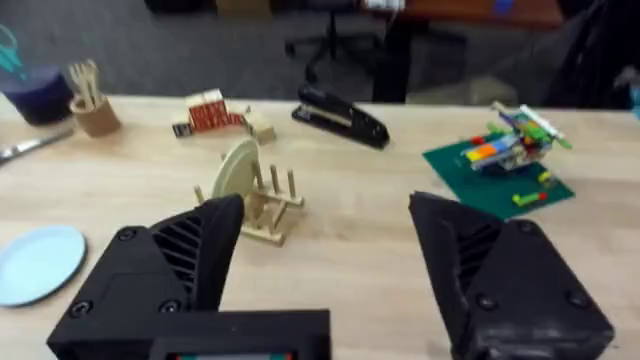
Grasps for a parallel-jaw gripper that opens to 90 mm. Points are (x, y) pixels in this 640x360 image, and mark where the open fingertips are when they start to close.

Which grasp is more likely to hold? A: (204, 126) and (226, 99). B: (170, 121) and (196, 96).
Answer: A

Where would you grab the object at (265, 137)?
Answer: [[240, 130], [278, 134]]

